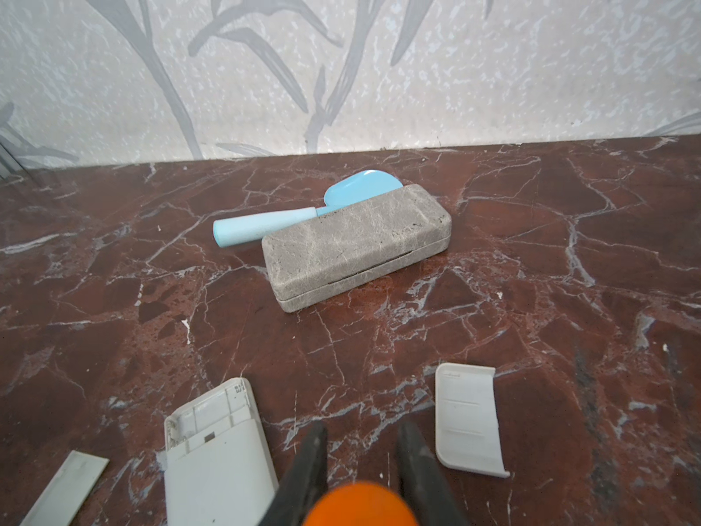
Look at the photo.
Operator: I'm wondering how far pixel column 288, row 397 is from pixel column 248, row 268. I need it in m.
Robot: About 0.135 meters, straight-line.
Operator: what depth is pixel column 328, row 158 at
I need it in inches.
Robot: 16.7 inches, roughly.
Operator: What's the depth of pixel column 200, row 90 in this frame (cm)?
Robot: Maybe 45.0 centimeters.
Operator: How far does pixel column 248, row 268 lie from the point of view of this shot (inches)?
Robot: Maybe 11.6 inches.
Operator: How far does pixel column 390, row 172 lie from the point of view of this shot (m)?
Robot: That's 0.377 meters.
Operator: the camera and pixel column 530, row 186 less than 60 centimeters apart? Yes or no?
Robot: Yes
